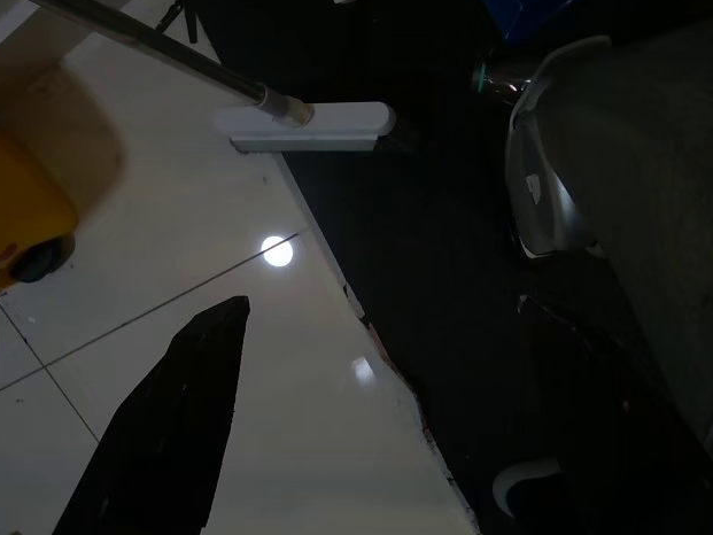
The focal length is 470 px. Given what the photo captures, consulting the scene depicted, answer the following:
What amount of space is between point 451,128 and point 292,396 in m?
0.440

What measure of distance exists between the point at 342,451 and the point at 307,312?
22.0 centimetres

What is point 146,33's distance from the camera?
319 millimetres

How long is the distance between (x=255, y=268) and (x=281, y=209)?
0.094 meters

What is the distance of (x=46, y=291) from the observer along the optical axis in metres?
0.745

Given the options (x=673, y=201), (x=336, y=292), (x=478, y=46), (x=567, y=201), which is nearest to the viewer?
(x=673, y=201)

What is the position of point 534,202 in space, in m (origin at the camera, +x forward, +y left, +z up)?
(0.264, -0.101, 0.037)

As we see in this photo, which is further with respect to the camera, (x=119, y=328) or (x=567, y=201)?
(x=119, y=328)

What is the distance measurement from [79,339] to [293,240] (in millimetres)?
403

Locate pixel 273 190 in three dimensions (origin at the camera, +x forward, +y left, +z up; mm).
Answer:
(640, 113, 106)

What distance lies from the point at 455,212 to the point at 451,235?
3.0 centimetres

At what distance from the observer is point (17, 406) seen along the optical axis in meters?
0.807

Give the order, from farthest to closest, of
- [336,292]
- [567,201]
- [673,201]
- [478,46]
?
[336,292]
[478,46]
[567,201]
[673,201]

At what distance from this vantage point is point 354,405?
681mm

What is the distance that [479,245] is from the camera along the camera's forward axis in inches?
23.76

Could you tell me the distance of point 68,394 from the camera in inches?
30.70

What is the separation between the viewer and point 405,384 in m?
0.660

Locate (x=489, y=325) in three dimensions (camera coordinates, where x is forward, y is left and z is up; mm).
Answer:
(621, -178, -77)

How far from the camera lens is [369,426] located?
684mm

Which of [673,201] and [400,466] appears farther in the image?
[400,466]

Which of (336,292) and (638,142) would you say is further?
(336,292)

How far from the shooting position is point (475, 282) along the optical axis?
614mm

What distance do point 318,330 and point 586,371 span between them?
0.597 metres
